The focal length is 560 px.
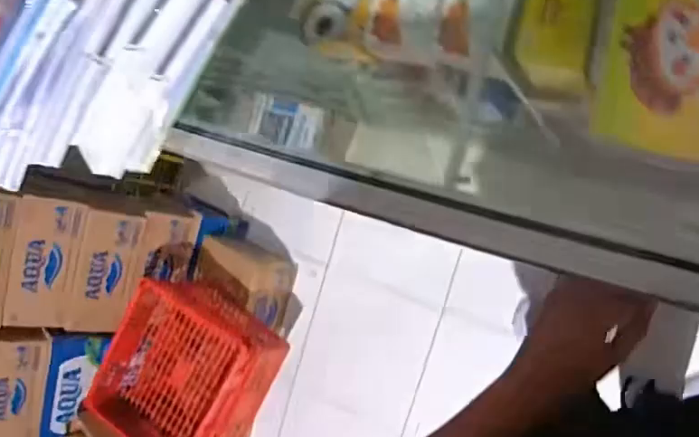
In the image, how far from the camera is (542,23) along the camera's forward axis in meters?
0.556

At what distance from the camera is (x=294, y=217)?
184.3cm

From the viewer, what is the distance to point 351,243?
1688mm

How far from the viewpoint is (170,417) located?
1.607 meters

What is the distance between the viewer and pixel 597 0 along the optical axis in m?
0.538

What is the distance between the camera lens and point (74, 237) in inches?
53.85

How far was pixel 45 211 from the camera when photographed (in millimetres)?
1283

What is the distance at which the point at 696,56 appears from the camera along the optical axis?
0.388 m
